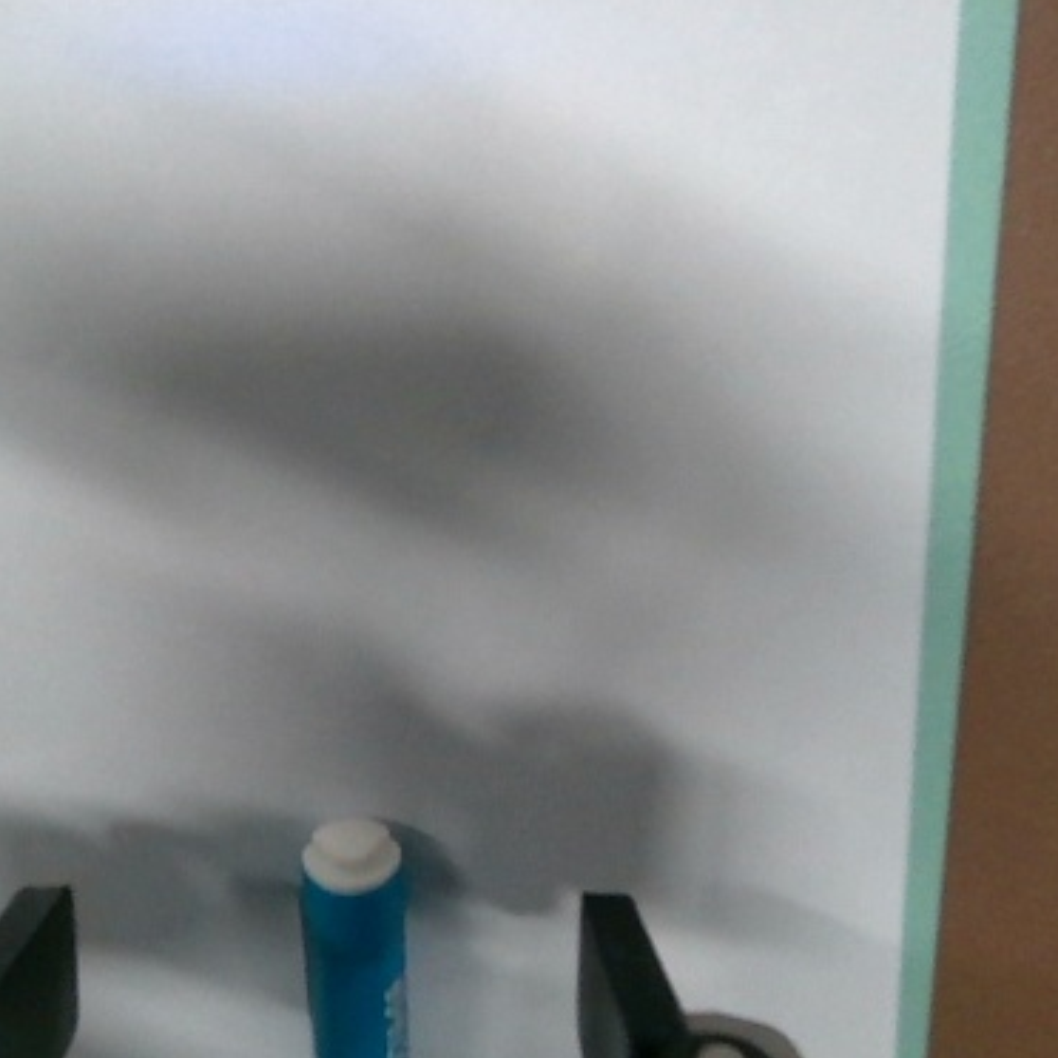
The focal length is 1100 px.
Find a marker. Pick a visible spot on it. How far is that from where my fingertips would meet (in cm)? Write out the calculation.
Where the fingertips would meet: at (335, 940), depth ~ 16.4 cm
Marker: at (359, 1036), depth ~ 17.3 cm
Forward = object depth - fingertip depth = 17.3 - 16.4 = 0.9 cm
Right of the fingertips ~ 0.3 cm
Down from the fingertips ~ 1.9 cm
Distance = sqrt(forward**2 + right**2 + down**2) = sqrt(0.9**2 + 0.3**2 + 1.9**2) = 2.1 cm
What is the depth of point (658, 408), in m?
0.157
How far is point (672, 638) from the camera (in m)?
0.167
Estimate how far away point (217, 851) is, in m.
0.178
